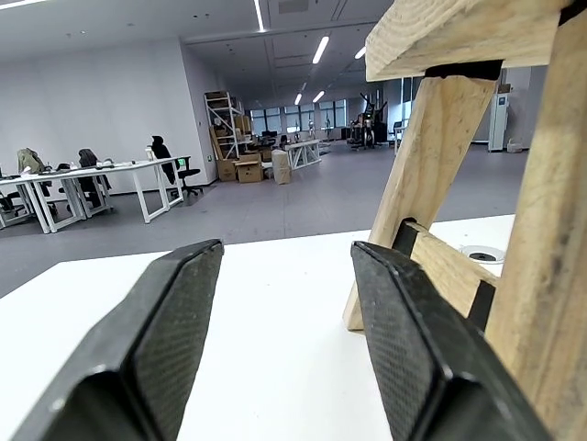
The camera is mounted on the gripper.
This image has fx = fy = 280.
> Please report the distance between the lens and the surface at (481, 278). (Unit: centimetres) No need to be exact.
12 cm or so.
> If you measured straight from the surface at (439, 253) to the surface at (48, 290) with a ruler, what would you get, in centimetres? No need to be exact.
approx 51 cm
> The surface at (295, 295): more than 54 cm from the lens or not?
No.
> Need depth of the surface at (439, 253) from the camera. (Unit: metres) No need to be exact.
About 0.16 m.
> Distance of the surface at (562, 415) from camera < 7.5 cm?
No.
